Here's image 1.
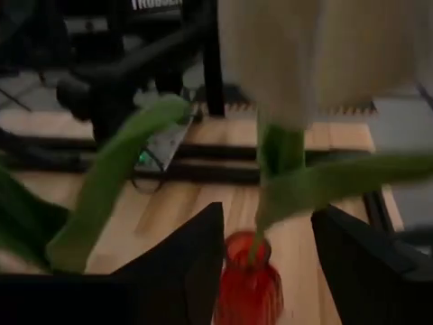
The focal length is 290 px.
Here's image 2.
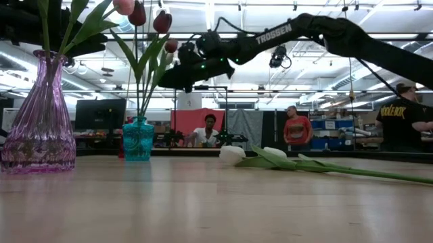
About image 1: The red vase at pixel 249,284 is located 14 cm from the end effector's fingertips.
